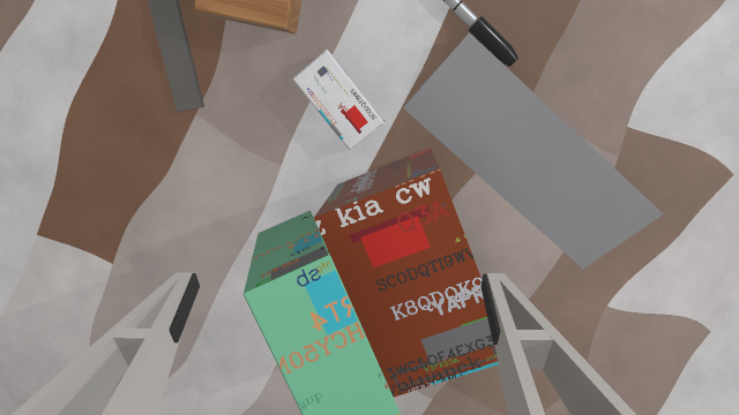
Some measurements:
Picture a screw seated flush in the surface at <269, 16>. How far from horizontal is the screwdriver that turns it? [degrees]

90

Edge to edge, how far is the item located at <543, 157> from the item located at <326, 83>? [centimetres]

1.3

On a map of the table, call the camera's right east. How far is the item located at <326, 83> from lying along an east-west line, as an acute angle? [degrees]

51

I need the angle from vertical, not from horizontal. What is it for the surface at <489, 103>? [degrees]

73

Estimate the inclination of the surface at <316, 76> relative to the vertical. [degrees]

90

